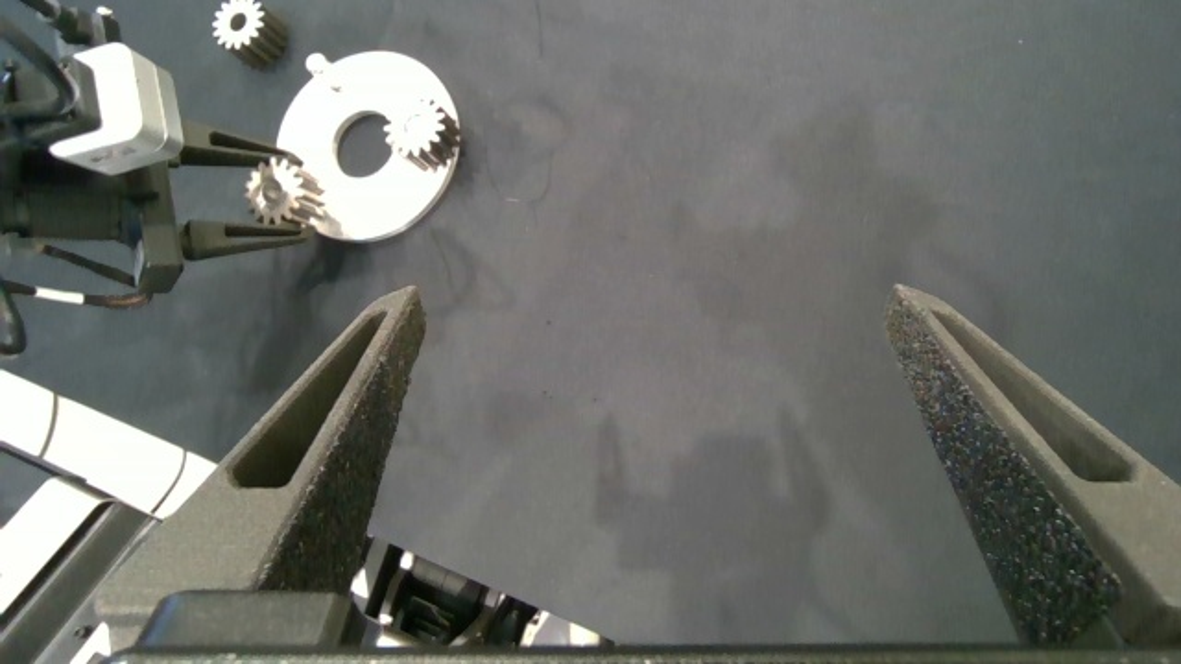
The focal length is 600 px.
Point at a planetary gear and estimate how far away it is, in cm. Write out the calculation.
Location: (285, 194)
Opposite edges: (285, 159), (285, 220)
Apparent size = 220 - 159 = 61 px
True size: about 4.0 cm
Depth = focal length * true size / apparent size = 600 * 4.0 / 61 = 39.3 cm
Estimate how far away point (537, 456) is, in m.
0.372
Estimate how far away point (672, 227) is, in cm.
37.7
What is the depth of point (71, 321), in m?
0.447
